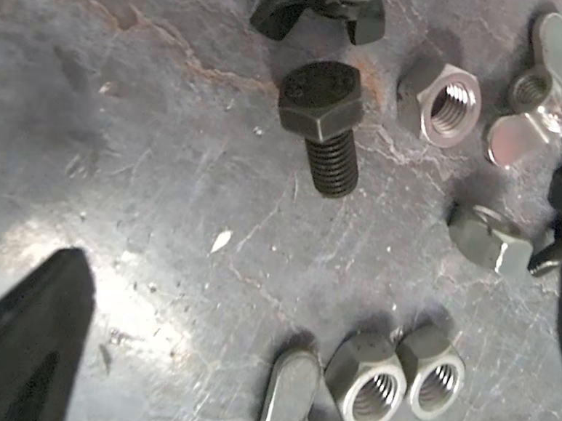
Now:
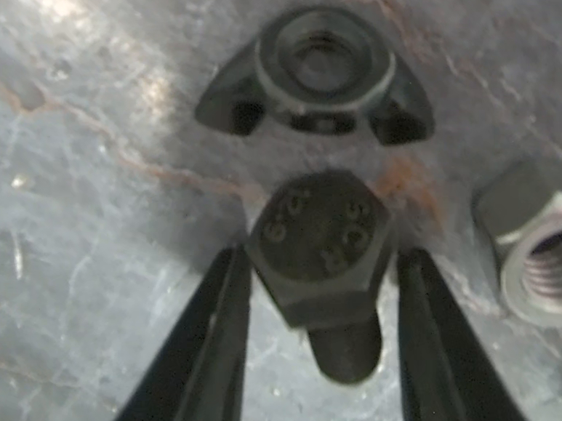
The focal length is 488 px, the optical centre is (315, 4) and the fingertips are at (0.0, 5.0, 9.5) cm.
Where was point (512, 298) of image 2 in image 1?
[426, 130]
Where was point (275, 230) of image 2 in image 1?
[295, 92]
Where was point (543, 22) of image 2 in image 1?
out of view
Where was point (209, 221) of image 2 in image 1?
[241, 111]
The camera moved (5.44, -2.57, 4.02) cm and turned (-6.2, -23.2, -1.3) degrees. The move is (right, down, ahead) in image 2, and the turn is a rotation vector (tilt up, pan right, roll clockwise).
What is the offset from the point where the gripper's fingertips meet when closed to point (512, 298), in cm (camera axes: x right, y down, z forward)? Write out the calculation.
In image 1: (426, 130)
Lens distortion: small
With the camera's turn undone = (426, 130) rotated by (6.2, 23.2, 1.3) degrees = (660, 99)
Disparity in y = 99 - 298 = -199 px
Pixels from centre = 99 - 4 = 95 px
Depth = (focal length * move down - pixels from centre * move ahead) / disparity = (488 * (-2.57) - 95 * 4.02) / (-199) = (-1254.16 - 381.9) / (-199) = -1636.06 / (-199) = 8.2 cm
Right of the camera: about 3.3 cm
Down from the camera: about 4.6 cm
Offset = (right, down, depth) - fingertips = (3.3, 4.6, 8.2) - (0.0, 5.0, 9.5) = (3.3, -0.4, -1.3) cm
Is that point where the fingertips would close? maybe
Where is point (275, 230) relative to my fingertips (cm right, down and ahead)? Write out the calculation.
In image 1: (295, 92)
Lens distortion: small
With the camera's turn undone = (295, 92) rotated by (6.2, 23.2, 1.3) degrees = (498, 44)
Disparity in x = 498 - 275 = 223 px
Pixels from centre = 498 - 315 = 183 px
Depth = (focal length * move right - pixels from centre * move ahead) / disparity = (488 * 5.44 - 183 * 4.02) / 223 = (2654.72 - 735.66) / 223 = 1919.06 / 223 = 8.6 cm
Right of the camera: about -0.7 cm
Down from the camera: about 3.7 cm
Offset = (right, down, depth) - fingertips = (-0.7, 3.7, 8.6) - (0.0, 5.0, 9.5) = (-0.7, -1.3, -0.9) cm
Is that point where the fingertips would close? maybe
